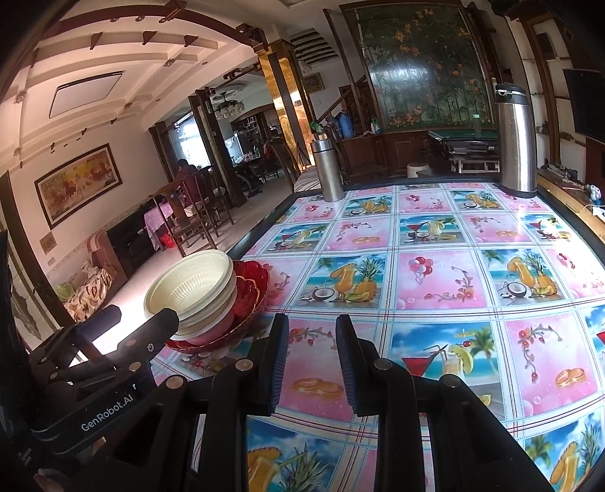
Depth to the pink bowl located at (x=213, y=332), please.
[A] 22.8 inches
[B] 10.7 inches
[B]
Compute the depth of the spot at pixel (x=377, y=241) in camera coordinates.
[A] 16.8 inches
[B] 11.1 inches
[A]
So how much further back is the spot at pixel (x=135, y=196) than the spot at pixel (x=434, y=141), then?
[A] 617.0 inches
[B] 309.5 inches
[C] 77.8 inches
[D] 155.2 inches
[C]
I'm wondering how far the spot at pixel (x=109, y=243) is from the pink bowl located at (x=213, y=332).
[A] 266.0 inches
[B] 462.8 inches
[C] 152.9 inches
[C]
